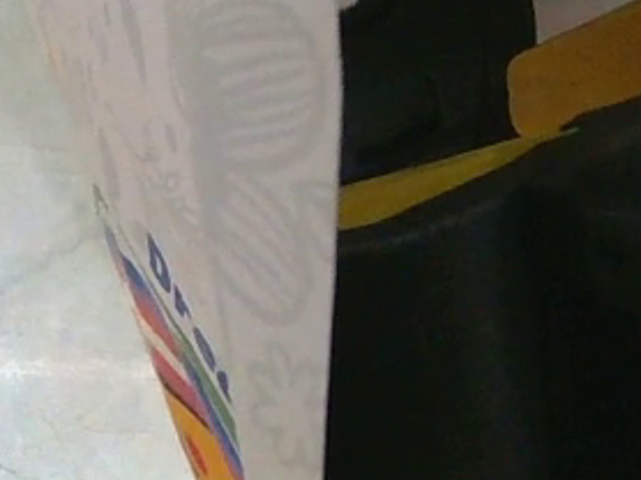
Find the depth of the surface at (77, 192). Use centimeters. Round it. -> 31 cm
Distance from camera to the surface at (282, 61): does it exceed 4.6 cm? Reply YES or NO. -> YES
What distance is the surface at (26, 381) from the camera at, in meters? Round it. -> 0.32 m
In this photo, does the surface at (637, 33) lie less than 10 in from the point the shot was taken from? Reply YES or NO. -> YES
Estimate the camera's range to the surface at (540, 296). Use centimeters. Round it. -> 7 cm
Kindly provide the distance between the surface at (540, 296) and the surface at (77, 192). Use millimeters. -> 258 mm
